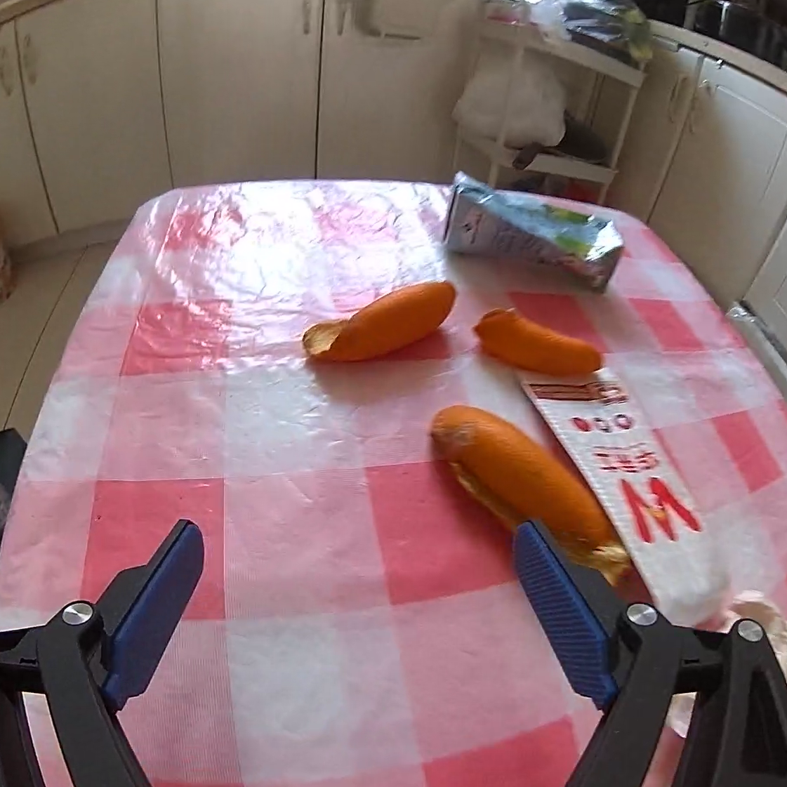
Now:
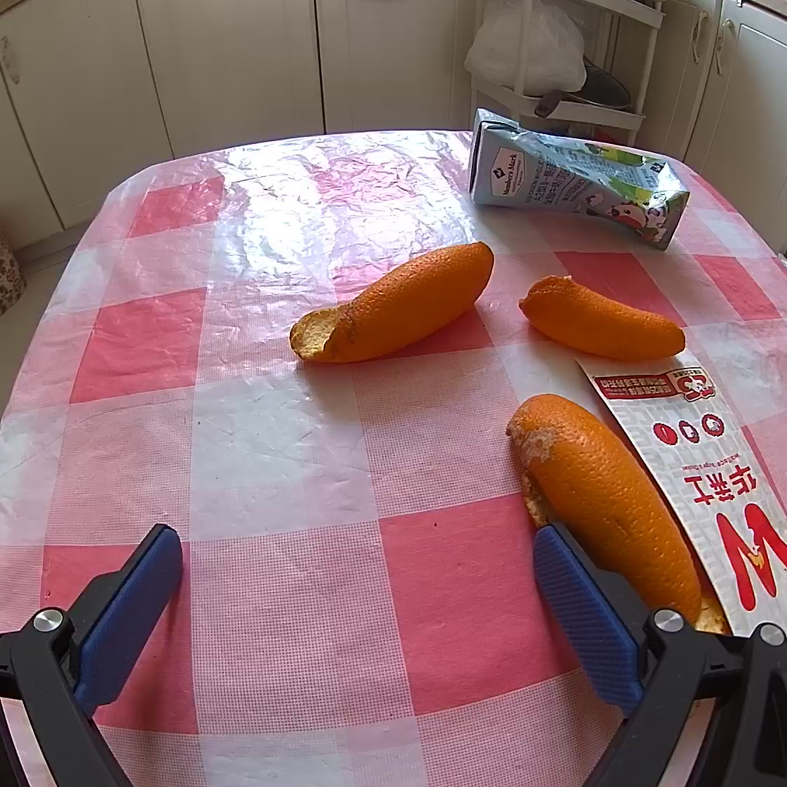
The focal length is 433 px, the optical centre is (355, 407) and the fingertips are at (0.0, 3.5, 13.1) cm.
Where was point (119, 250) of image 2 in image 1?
[154, 260]
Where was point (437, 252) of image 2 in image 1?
[413, 287]
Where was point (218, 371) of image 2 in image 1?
[245, 361]
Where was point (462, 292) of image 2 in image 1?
[430, 318]
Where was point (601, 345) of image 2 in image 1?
[533, 362]
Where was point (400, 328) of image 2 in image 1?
[383, 340]
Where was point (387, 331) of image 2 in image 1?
[374, 341]
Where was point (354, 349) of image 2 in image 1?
[350, 352]
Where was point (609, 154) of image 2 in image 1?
[561, 214]
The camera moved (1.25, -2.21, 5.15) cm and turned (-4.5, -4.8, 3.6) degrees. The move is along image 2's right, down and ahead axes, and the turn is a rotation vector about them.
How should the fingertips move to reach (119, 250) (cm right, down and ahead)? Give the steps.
Same point in image 1: (154, 260)
Lens distortion: too large to triangulate
Depth ≈ 19.9 cm
Right of the camera ≈ -12.8 cm
Down from the camera ≈ -8.5 cm
From the fingertips = (right, down, depth) - fingertips = (-12.8, -8.5, 19.9) - (0.0, 3.5, 13.1) = (-12.8, -12.0, 6.8) cm
If I closed now, would that point be between the fingertips? no
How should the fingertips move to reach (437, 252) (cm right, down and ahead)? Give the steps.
Same point in image 1: (413, 287)
Lens distortion: too large to triangulate
Depth ≈ 14.5 cm
Right of the camera ≈ 2.9 cm
Down from the camera ≈ -5.5 cm
From the fingertips = (right, down, depth) - fingertips = (2.9, -5.5, 14.5) - (0.0, 3.5, 13.1) = (2.9, -9.0, 1.4) cm
If I closed now, would that point be between the fingertips? no
